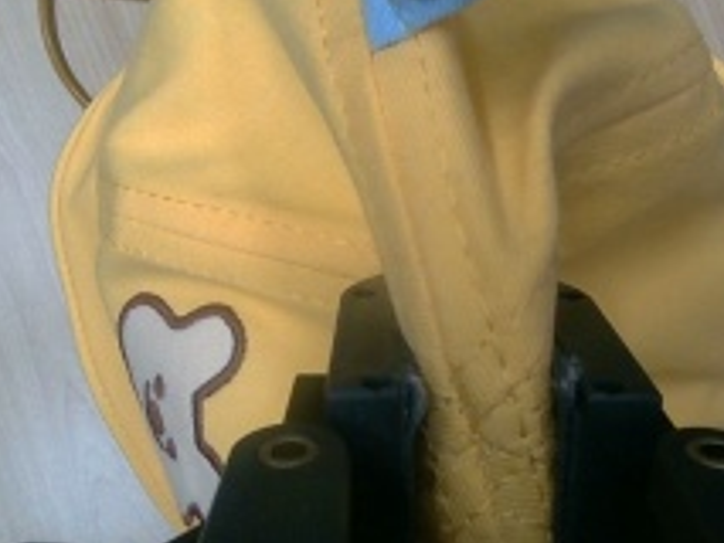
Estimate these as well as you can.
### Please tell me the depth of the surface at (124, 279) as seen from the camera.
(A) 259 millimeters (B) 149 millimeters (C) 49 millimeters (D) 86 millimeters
(B) 149 millimeters

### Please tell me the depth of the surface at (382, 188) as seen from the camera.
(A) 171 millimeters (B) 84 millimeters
(B) 84 millimeters

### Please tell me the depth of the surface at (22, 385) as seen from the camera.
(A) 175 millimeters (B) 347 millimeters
(B) 347 millimeters

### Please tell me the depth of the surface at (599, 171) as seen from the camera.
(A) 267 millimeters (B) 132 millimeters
(B) 132 millimeters

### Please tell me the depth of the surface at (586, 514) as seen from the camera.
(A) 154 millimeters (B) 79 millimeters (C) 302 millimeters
(B) 79 millimeters

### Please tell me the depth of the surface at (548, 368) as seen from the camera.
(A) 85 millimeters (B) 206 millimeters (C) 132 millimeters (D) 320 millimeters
(A) 85 millimeters

